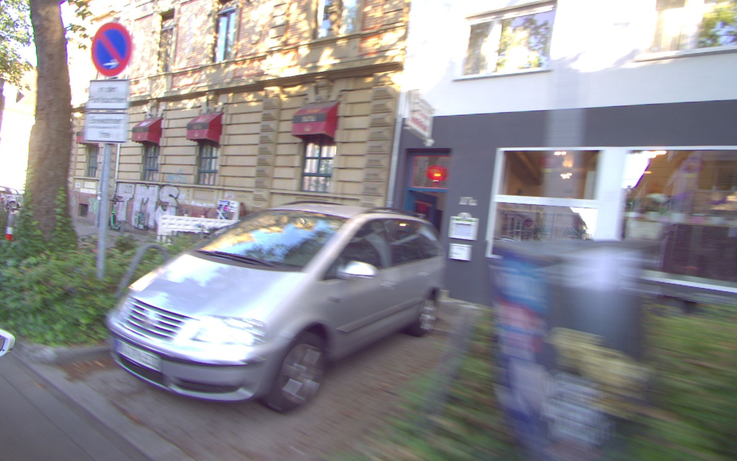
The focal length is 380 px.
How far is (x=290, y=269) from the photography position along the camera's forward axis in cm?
319

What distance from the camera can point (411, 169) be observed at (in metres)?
9.11

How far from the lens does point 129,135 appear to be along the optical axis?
3977 millimetres

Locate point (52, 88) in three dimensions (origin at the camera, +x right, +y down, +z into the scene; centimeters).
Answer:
(-413, -190, 493)

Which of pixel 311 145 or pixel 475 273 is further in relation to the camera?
pixel 311 145

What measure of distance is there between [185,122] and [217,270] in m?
12.4

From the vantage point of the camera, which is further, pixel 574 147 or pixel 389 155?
pixel 389 155

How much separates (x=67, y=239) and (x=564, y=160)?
243 inches

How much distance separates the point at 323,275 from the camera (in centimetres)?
322

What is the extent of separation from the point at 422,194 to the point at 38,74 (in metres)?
7.27

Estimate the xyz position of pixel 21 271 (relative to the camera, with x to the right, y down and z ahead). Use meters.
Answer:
(-4.19, 0.35, 4.55)

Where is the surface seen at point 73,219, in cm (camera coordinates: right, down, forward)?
(-424, -29, 542)

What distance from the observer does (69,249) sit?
523cm

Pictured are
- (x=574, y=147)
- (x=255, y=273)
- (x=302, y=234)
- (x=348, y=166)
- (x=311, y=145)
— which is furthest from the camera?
(x=311, y=145)

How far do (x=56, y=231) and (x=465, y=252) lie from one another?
689cm

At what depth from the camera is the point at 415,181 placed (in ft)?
33.5

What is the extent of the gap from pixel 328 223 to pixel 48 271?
334cm

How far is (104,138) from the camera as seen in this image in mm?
4081

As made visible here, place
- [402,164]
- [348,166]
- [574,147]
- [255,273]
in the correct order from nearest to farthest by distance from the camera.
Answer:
[574,147] < [255,273] < [402,164] < [348,166]

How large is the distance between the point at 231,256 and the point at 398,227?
79.0 inches

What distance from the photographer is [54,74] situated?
4.95 metres

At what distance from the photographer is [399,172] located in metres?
8.93

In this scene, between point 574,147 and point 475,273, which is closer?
point 574,147
